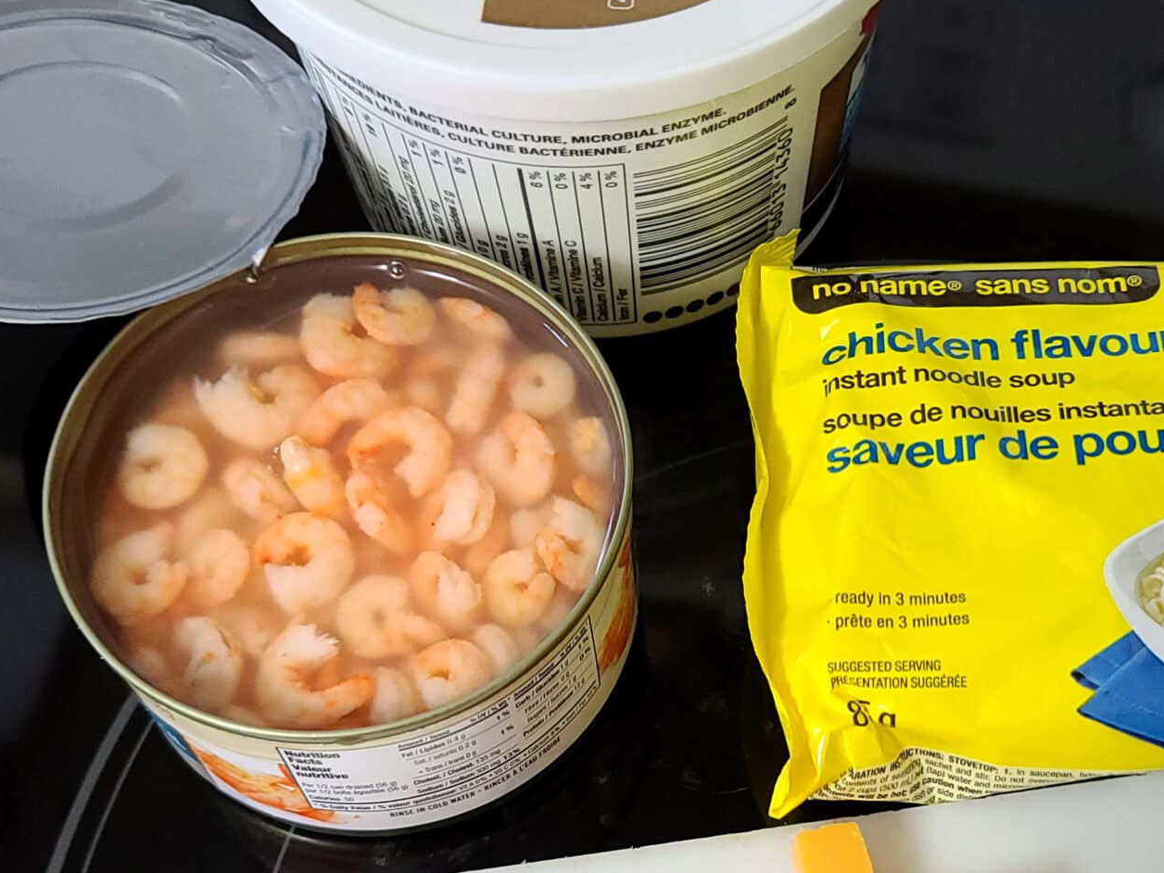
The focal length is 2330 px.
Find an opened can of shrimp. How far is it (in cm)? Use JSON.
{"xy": [352, 529], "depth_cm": 34.1}
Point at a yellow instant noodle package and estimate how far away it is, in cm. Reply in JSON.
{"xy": [1145, 519], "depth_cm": 34.2}
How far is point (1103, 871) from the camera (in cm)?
36.1
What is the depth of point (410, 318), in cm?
34.9
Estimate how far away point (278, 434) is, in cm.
34.5
